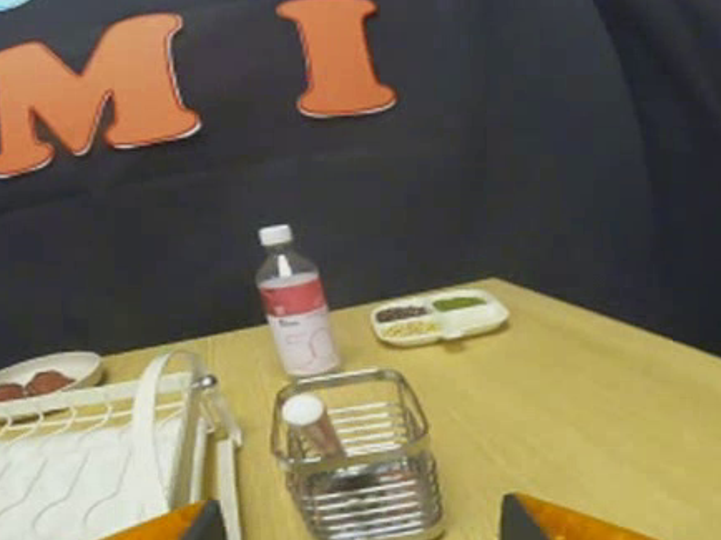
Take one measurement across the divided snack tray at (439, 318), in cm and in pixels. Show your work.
Actual size ≈ 15.7 cm
Edge pixels: (374, 331), (504, 304)
Size in pixels = √((504 − 374)² + (331 − 304)²) = 133 px
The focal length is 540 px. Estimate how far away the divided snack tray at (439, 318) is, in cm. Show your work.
Distance from the camera = focal length × actual size / size in pixels = 540 × 15.7 / 133 = 63.7 cm
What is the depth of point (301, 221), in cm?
81.1
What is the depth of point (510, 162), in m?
0.821
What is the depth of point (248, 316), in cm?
83.5
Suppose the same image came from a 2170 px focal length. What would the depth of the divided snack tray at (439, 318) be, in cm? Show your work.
Distance from the camera = focal length × actual size / size in pixels = 2170 × 15.7 / 133 = 256.2 cm
